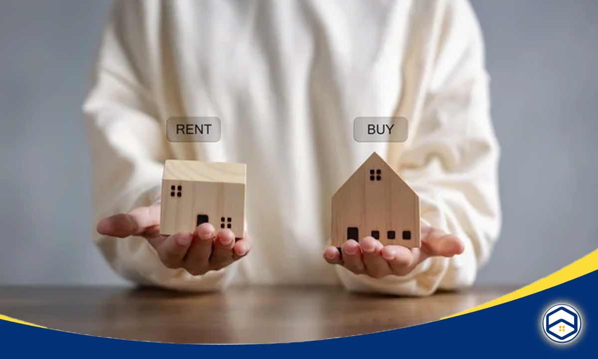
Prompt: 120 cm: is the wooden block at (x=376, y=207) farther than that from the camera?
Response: No.

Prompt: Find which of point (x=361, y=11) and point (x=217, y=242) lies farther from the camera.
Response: Point (x=361, y=11).

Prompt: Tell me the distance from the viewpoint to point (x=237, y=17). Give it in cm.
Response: Approx. 104 cm.

